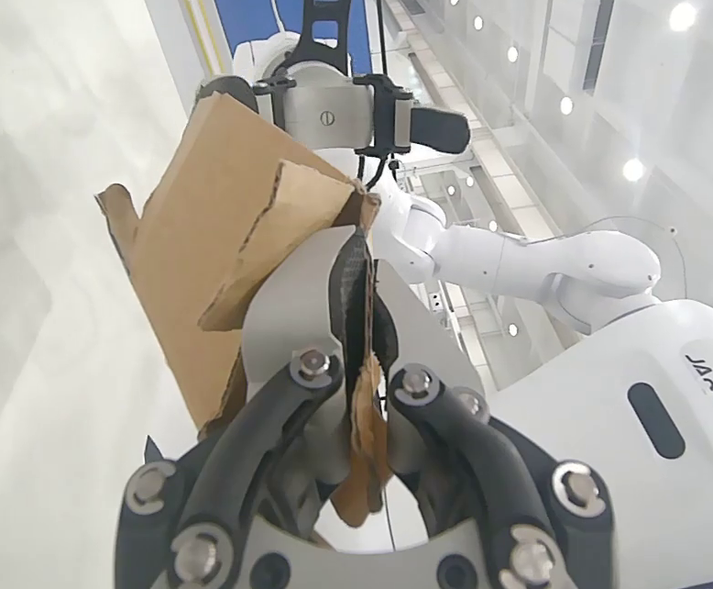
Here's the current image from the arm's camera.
The point at x=178, y=66 and the point at x=88, y=538: distance (cm)?
Just about 253.0 cm.
Is the point at x=88, y=538 or is the point at x=131, y=555 the farther one from the camera?
The point at x=88, y=538 sits farther back.
Depth to the point at x=520, y=66, please. I need it in cm.
Close to 583.4 cm.
Give the depth of the point at x=494, y=435 relative to the camera. I need it in cm.
Roughly 7.8 cm from the viewpoint.
I'd like the distance from the camera to the point at x=593, y=168. I need it in cm.
517.9 cm, roughly.
Which is farther away in this picture, the point at x=178, y=66 or the point at x=323, y=344?
Probably the point at x=178, y=66.
